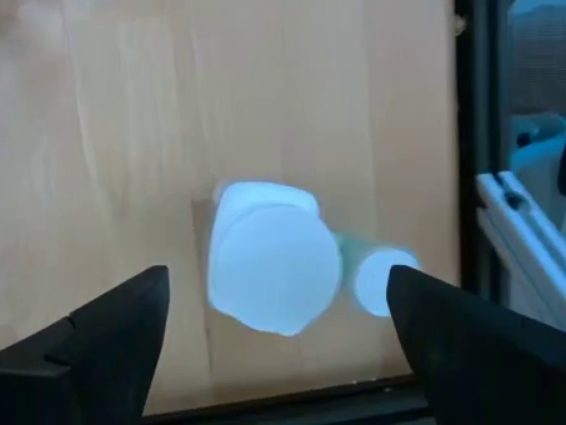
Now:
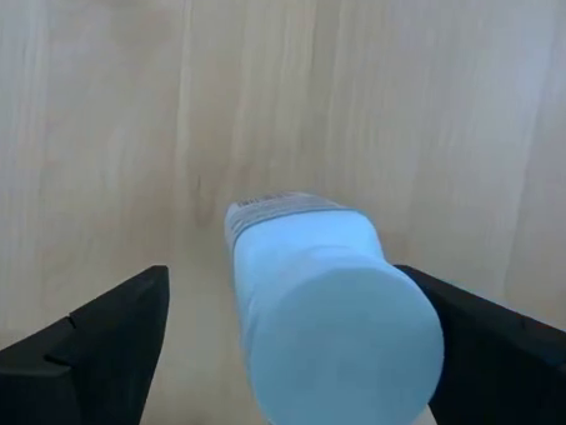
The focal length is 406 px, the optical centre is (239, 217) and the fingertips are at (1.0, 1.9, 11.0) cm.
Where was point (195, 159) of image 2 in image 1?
[103, 167]
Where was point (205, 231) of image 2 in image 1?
[127, 222]
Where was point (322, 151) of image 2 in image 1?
[202, 144]
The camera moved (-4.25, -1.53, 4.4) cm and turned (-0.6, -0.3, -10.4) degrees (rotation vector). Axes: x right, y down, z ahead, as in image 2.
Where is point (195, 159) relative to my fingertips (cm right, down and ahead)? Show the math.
In image 1: (103, 167)
Lens distortion: small
Corrected for the turn = (103, 167) rotated by (0.6, 0.3, 10.4) degrees = (117, 139)
Shift in x = 117 - 195 = -78 px
Pixels from centre = 117 - 239 = -122 px
Depth = (focal length * move right - pixels from centre * move ahead) / shift = (406 * (-4.25) - (-122) * 4.4) / (-78) = (-1725.5 - (-536.8)) / (-78) = -1188.7 / (-78) = 15.2 cm
Right of the camera = (x - centre x) * depth / focal length = (195 - 239) * 15.2 / 406 = -1.6 cm
Down from the camera = (y - centre y) * depth / focal length = (159 - 217) * 15.2 / 406 = -2.2 cm
Offset = (right, down, depth) - fingertips = (-1.6, -2.2, 15.2) - (1.0, 1.9, 11.0) = (-2.6, -4.1, 4.2) cm
Is that point where the fingertips would close? no
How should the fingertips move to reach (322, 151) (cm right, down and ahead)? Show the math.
In image 1: (202, 144)
Lens distortion: small
Corrected for the turn = (202, 144) rotated by (0.6, 0.3, 10.4) degrees = (218, 134)
Shift in x = 218 - 322 = -104 px
Pixels from centre = 218 - 239 = -21 px
Depth = (focal length * move right - pixels from centre * move ahead) / shift = (406 * (-4.25) - (-21) * 4.4) / (-104) = (-1725.5 - (-92.4)) / (-104) = -1633.1 / (-104) = 15.7 cm
Right of the camera = (x - centre x) * depth / focal length = (322 - 239) * 15.7 / 406 = 3.2 cm
Down from the camera = (y - centre y) * depth / focal length = (151 - 217) * 15.7 / 406 = -2.6 cm
Offset = (right, down, depth) - fingertips = (3.2, -2.6, 15.7) - (1.0, 1.9, 11.0) = (2.2, -4.5, 4.7) cm
Is that point where the fingertips would close? no
